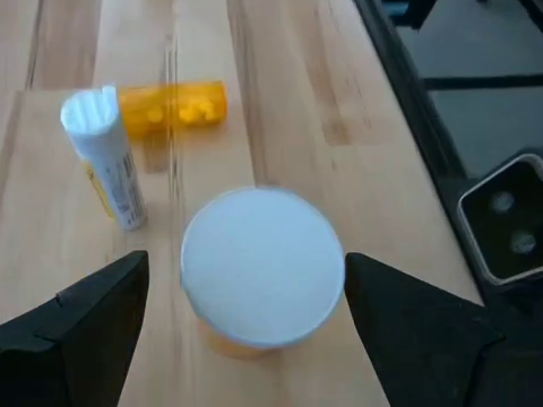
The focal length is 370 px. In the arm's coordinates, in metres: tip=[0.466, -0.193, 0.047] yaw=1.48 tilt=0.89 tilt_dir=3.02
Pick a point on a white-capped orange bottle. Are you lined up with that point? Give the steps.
White-capped orange bottle: at (263, 284)
Spot straight below the gripper: (254, 270)
Gap right in the picture ≈ 0.000 m
Gap up in the picture ≈ -0.008 m
Picture right, in the arm's axes = (cos(yaw), sin(yaw)) = (cos(1.48), sin(1.48)) = (0.091, 0.996)
Picture up, in the arm's axes = (-sin(yaw), cos(yaw)) = (-0.996, 0.091)
Move = gap right × picture right + gap up × picture up = 0.000 × (0.091, 0.996) + (-0.008) × (-0.996, 0.091) = (0.008, -0.001) m
Target = tip + move = (0.466, -0.193) + (0.008, -0.001) = (0.474, -0.194) m
Length of the move = √(0.008² + (-0.001)²) = 0.008 m
Lined up (within 0.02 m)? 0.008 < 0.02, so yes
